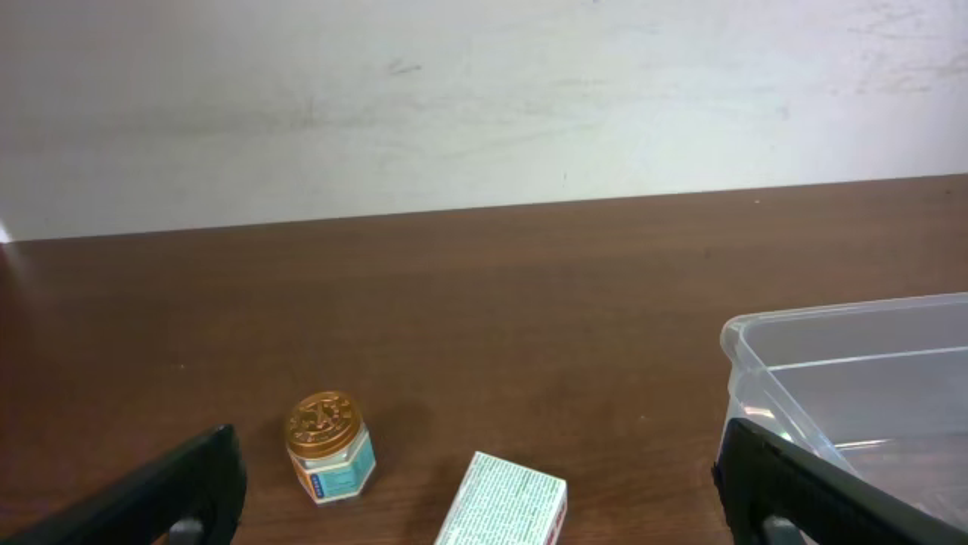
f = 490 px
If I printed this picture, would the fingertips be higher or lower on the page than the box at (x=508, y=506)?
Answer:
higher
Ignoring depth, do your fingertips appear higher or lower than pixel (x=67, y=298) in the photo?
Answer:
lower
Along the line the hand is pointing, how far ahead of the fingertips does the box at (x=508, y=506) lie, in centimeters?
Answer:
9.2 centimeters
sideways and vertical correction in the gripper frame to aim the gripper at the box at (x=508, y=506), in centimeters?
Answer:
right 1.1 centimeters, down 13.2 centimeters
